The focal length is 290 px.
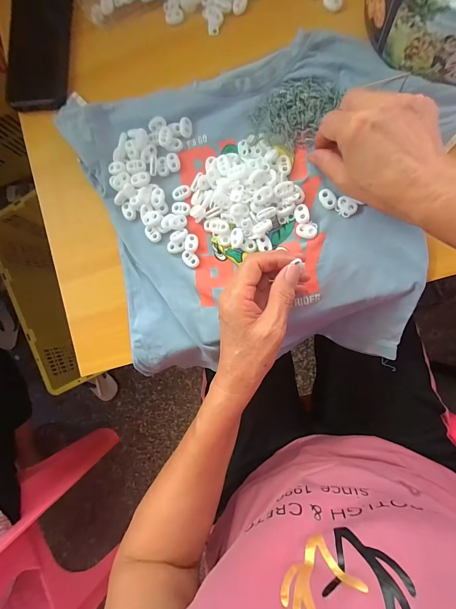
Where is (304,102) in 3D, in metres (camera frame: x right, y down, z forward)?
(0.084, -0.221, 0.314)

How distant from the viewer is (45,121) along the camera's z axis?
36.9cm

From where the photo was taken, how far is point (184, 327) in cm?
33.3

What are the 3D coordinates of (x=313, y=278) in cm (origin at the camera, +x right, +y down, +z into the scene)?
(9.3, -2.8, 31.4)

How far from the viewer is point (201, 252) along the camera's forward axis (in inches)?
13.18

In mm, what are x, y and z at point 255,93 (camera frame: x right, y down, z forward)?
(31, -239, 325)

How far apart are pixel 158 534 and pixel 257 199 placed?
35.1 centimetres

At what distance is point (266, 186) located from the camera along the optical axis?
30.9 cm

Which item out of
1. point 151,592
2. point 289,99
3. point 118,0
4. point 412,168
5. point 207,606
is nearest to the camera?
point 207,606

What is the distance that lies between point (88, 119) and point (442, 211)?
14.95 inches

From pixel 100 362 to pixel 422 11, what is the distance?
1.614ft

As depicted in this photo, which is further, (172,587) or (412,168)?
(172,587)

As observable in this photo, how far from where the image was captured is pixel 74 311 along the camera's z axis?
14.48 inches

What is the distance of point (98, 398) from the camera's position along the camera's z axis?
2.950ft

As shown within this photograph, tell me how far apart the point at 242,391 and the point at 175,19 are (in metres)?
0.436

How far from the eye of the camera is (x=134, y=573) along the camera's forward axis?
26.6cm

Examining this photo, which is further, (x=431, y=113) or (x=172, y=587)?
(x=172, y=587)

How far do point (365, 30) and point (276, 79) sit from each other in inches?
4.11

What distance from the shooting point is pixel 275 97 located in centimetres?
31.8

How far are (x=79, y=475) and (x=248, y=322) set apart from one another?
2.447 feet

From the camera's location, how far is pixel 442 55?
269mm

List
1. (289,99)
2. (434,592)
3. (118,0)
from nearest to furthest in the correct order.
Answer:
(434,592) → (289,99) → (118,0)

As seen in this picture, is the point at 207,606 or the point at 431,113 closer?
the point at 207,606
